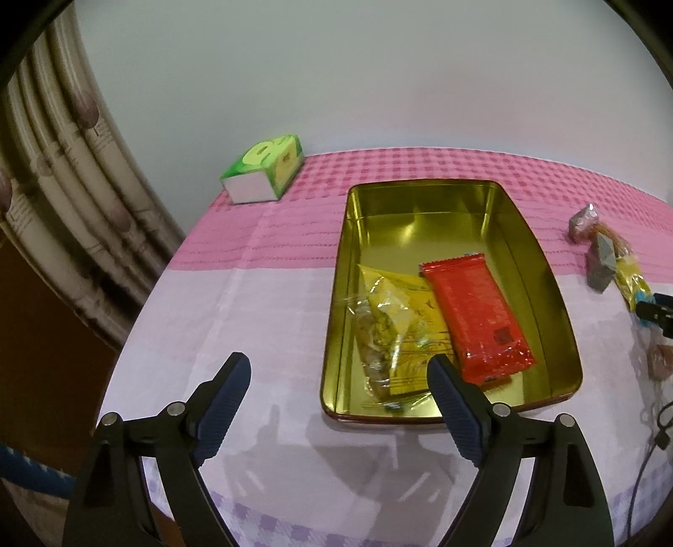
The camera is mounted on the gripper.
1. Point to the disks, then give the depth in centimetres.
not in view
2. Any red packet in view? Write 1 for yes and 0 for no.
1
